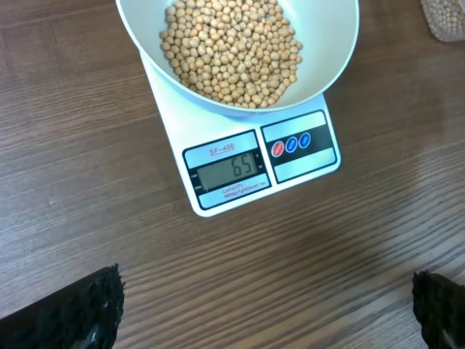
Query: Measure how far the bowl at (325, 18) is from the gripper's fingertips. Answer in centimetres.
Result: 24.2
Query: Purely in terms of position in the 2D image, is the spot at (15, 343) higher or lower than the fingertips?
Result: lower
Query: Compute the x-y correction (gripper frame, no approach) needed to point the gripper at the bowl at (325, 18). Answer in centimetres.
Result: right by 4.2, up by 7.4
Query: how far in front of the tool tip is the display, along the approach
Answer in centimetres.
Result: 18.5
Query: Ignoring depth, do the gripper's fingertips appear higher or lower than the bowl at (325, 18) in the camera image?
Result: lower
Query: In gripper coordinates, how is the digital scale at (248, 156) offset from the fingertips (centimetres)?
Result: left by 2.5, down by 3.9, forward by 19.5
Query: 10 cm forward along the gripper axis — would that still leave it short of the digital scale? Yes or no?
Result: yes
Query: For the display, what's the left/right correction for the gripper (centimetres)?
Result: left by 4.0
